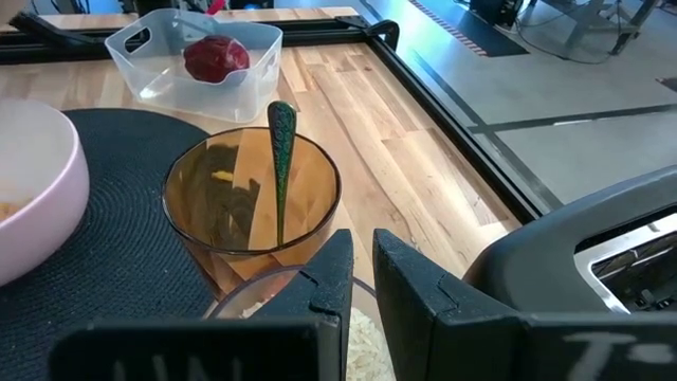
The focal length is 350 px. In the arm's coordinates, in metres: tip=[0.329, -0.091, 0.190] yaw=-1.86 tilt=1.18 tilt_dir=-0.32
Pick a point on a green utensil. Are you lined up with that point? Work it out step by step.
Green utensil: pixel (282, 143)
Going straight down, the gripper lands: below the image
Gap right in the image ≈ -0.039 m
Gap up in the image ≈ 0.101 m
Image right, in the arm's axes = (cos(yaw), sin(yaw)) = (cos(-1.86), sin(-1.86)) = (-0.285, -0.958)
Image up, in the arm's axes = (-sin(yaw), cos(yaw)) = (0.958, -0.285)
Move = gap right × image right + gap up × image up = -0.039 × (-0.285, -0.958) + 0.101 × (0.958, -0.285) = (0.108, 0.009) m
Target = tip + move = (0.329, -0.091) + (0.108, 0.009) = (0.437, -0.082) m
Distance to move = √(0.108² + 0.009²) = 0.108 m
Lined up (within 0.02 m)? 0.108 ≥ 0.02, so no
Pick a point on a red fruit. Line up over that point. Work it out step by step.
Red fruit: pixel (214, 57)
Going straight down, the gripper lands: below the image
Gap right in the image ≈ -0.167 m
Gap up in the image ≈ 0.390 m
Image right, in the arm's axes = (cos(yaw), sin(yaw)) = (cos(-1.86), sin(-1.86)) = (-0.285, -0.958)
Image up, in the arm's axes = (-sin(yaw), cos(yaw)) = (0.958, -0.285)
Move = gap right × image right + gap up × image up = -0.167 × (-0.285, -0.958) + 0.390 × (0.958, -0.285) = (0.421, 0.049) m
Target = tip + move = (0.329, -0.091) + (0.421, 0.049) = (0.750, -0.042) m
Distance to move = √(0.421² + 0.049²) = 0.424 m
Lined up before moving (within 0.02 m)? 0.424 ≥ 0.02, so no
